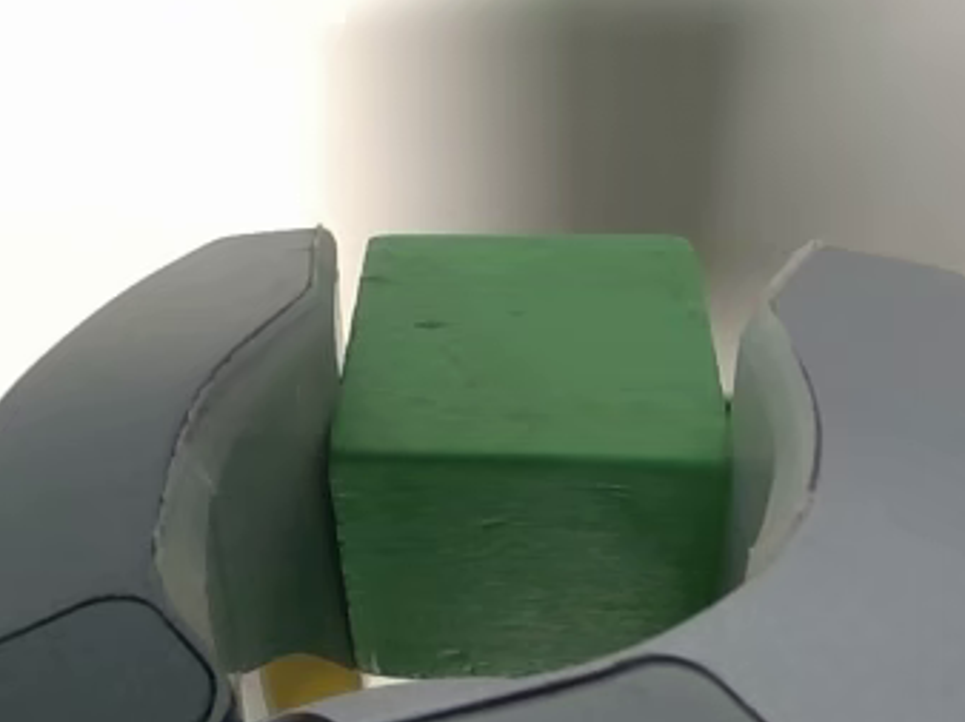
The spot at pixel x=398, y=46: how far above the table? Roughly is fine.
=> It's 0 mm up.
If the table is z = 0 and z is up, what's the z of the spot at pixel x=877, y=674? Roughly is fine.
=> It's 171 mm up.
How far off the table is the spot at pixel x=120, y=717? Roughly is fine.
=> It's 172 mm up.
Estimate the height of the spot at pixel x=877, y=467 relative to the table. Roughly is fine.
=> Its height is 155 mm.
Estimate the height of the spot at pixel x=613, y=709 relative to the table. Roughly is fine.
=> Its height is 173 mm.
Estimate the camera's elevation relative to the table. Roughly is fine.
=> It's 207 mm up.
